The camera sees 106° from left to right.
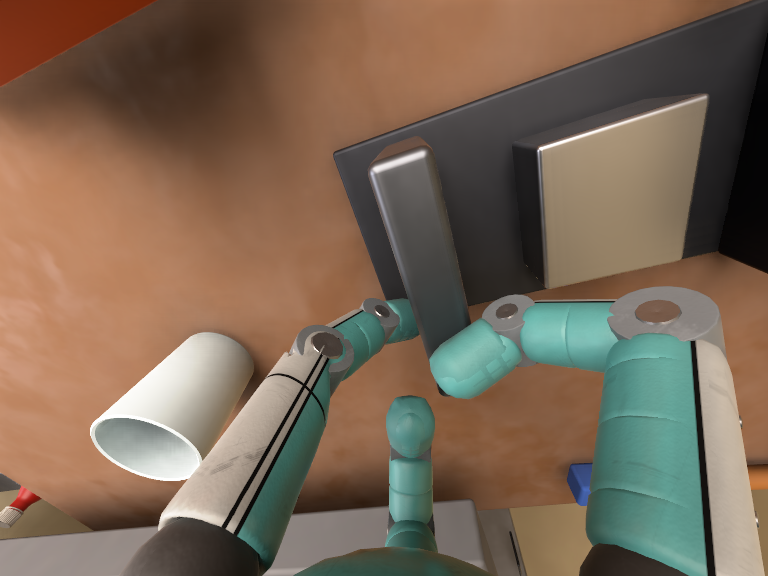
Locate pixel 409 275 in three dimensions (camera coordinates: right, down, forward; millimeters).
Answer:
(8, -4, 89)

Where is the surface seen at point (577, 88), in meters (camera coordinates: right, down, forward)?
(0.077, -0.079, 0.116)

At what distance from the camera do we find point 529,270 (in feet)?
0.51

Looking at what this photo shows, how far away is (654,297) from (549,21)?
0.371 feet

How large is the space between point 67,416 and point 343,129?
34.3cm

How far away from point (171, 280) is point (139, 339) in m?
0.06

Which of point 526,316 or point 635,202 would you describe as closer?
point 526,316

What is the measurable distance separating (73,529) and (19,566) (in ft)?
6.93

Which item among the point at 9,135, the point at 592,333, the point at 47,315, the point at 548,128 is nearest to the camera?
the point at 592,333

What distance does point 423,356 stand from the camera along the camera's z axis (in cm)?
19.6

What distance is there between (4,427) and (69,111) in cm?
32.6

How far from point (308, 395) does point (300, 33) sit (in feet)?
0.45

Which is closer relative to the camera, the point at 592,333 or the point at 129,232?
the point at 592,333

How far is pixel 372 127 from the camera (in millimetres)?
132

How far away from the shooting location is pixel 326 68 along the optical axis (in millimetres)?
123

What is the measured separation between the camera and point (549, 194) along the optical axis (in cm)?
10.8

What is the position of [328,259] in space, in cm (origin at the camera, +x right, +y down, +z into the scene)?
(-3.1, -1.6, 16.6)

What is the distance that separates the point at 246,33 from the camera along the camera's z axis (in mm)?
119

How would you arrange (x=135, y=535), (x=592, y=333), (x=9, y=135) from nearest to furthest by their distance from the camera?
(x=592, y=333), (x=9, y=135), (x=135, y=535)

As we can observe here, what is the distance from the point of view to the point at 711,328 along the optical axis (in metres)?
0.05

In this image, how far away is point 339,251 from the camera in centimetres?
16.3

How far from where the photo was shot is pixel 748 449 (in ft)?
0.72

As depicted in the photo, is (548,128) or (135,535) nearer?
(548,128)
